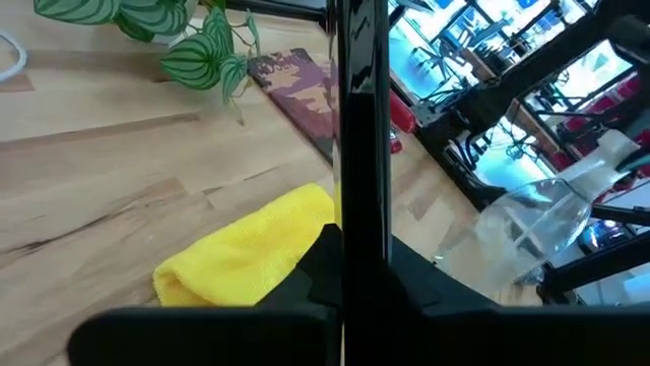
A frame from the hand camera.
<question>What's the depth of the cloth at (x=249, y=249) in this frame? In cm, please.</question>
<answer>28.6</answer>
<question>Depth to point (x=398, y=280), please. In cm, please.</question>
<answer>7.1</answer>
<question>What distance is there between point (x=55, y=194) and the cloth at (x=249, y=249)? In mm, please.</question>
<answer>147</answer>
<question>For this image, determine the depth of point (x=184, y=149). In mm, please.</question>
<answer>325</answer>
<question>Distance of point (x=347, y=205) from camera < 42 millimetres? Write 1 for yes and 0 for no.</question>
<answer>0</answer>
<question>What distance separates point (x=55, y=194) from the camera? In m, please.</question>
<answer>0.235</answer>
